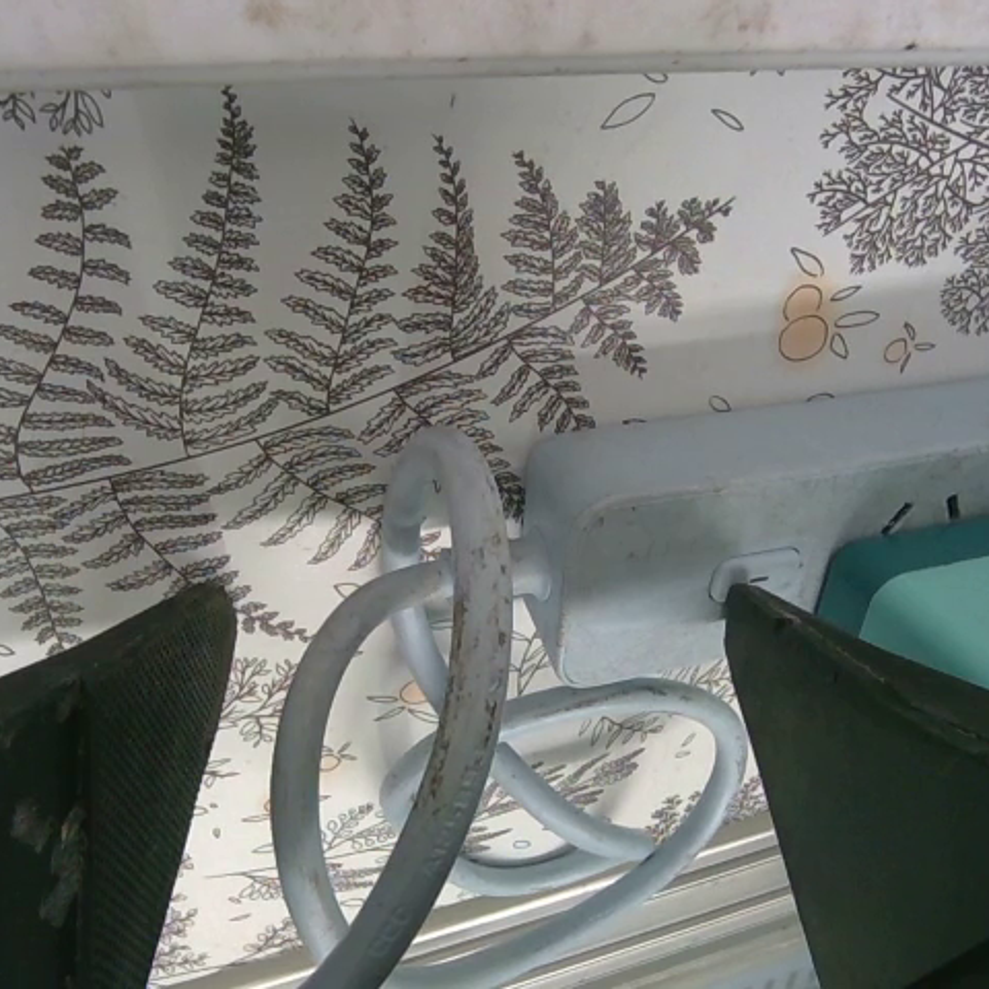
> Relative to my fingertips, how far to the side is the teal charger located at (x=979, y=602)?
Right by 0.084 m
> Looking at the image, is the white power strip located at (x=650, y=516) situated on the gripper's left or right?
Right
